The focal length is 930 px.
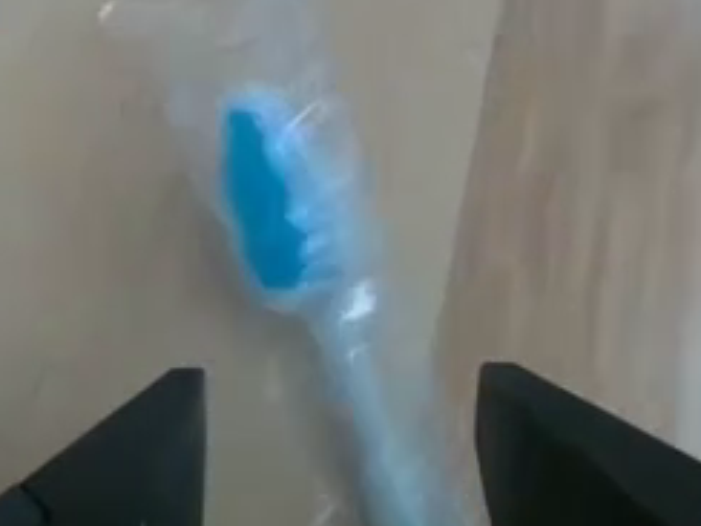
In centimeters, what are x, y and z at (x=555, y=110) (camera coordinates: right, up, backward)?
(3.6, 2.7, -17.0)

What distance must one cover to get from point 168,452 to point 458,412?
0.070 meters

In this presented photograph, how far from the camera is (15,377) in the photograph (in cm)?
11.4

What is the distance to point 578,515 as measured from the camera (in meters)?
0.082

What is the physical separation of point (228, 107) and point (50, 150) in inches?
1.00

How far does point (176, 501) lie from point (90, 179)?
0.059m

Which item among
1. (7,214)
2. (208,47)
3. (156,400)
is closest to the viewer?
(156,400)

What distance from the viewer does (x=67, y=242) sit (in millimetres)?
122

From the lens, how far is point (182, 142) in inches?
5.27

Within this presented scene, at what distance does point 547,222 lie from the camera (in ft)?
0.527

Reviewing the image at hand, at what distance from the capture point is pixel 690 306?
170mm

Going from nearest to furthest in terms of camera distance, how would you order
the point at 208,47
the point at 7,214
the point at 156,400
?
the point at 156,400 < the point at 7,214 < the point at 208,47

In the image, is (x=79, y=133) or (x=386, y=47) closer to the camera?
(x=79, y=133)

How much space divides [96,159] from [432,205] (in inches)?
2.13

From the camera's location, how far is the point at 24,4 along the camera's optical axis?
0.129 metres

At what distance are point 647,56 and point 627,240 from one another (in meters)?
0.041

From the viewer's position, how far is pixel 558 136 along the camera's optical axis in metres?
0.168

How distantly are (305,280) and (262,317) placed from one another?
0.034 feet

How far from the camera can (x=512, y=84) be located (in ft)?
0.547

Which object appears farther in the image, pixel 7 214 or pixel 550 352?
pixel 550 352

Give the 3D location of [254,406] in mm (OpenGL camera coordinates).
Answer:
(-13, -20, -127)

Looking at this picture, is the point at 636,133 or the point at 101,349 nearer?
the point at 101,349

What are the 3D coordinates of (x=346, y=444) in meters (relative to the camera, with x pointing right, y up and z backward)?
(-0.001, -0.025, -0.131)
